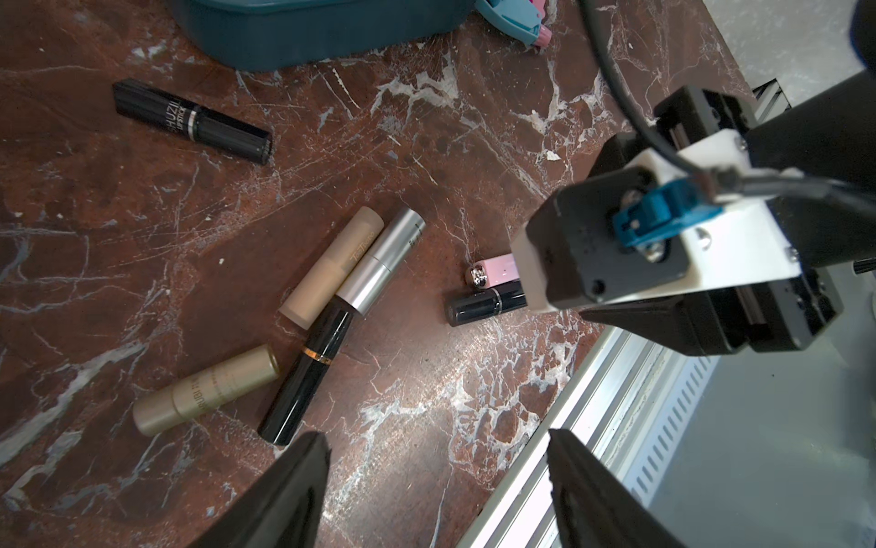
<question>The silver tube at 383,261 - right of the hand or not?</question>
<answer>no</answer>
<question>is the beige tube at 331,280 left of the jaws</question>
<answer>yes</answer>
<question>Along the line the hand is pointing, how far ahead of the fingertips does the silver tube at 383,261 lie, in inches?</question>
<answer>4.8 in</answer>
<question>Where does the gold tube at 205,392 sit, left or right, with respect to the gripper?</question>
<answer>left</answer>
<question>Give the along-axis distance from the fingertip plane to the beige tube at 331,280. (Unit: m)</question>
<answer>0.108 m</answer>
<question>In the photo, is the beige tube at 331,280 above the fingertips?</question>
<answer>yes</answer>
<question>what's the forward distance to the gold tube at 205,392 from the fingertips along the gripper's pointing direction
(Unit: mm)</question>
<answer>56 mm</answer>
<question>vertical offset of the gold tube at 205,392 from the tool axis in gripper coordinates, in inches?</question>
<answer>down 1.5 in</answer>
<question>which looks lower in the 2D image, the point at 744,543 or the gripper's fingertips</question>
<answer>the point at 744,543</answer>
